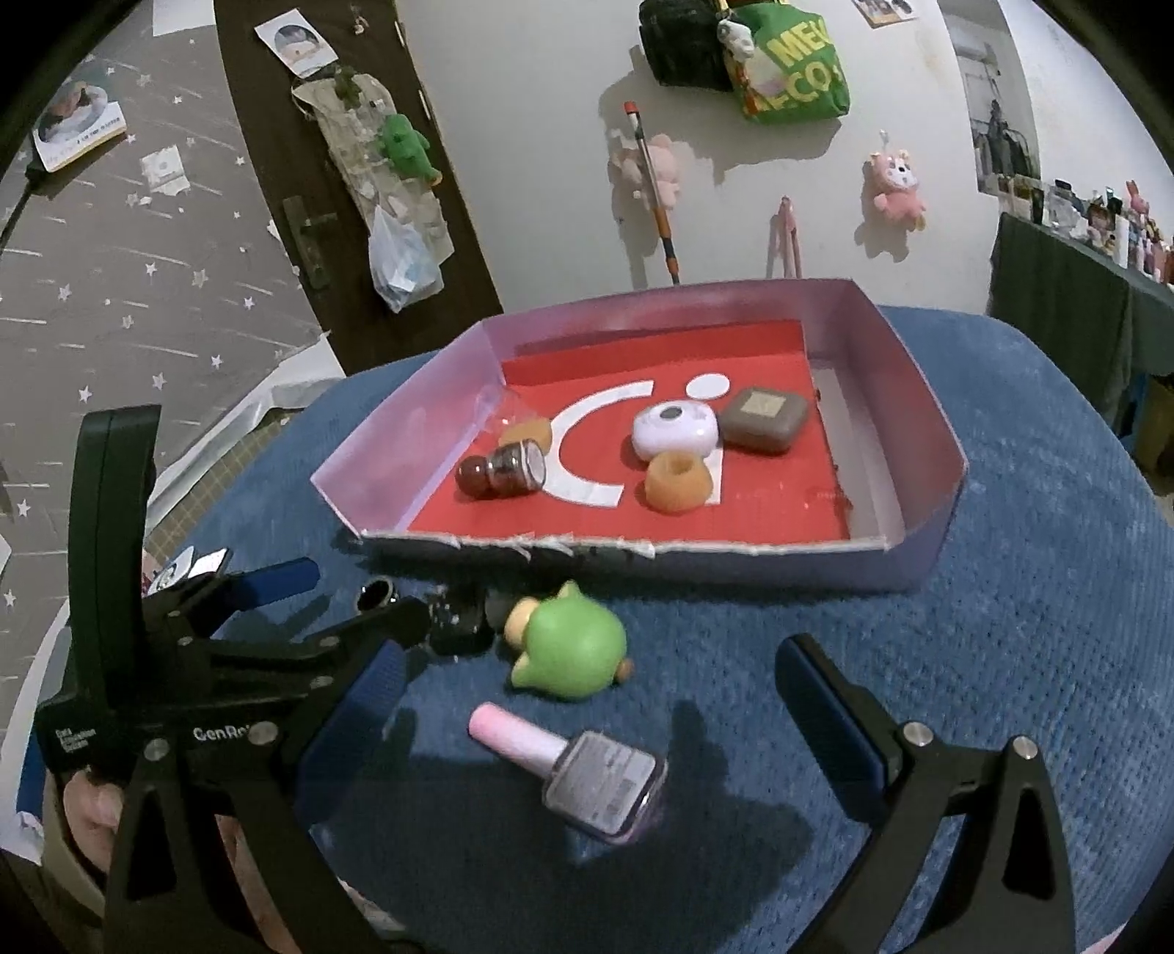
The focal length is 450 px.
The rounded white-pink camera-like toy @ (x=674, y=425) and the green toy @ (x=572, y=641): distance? approx. 5.6 inches
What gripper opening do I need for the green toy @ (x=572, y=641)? approx. 1.7 inches
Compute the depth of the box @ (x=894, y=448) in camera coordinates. approx. 7.7 inches
